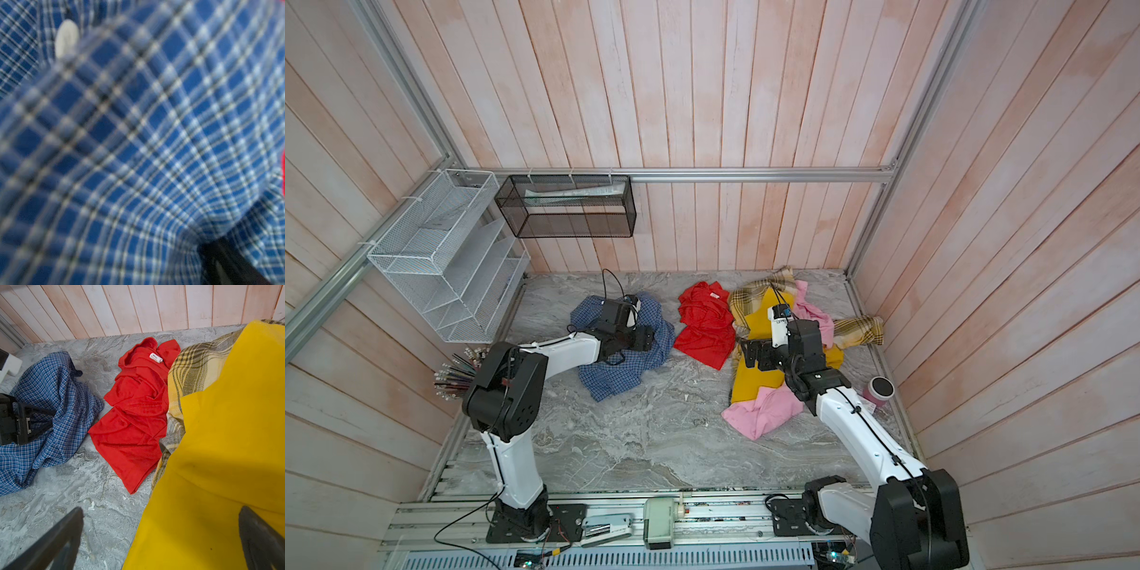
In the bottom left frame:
Tell the distance of the fingers tips to the plain red cloth at pixel column 138, row 413. Round it. Don't use digits.
Twenty-two centimetres
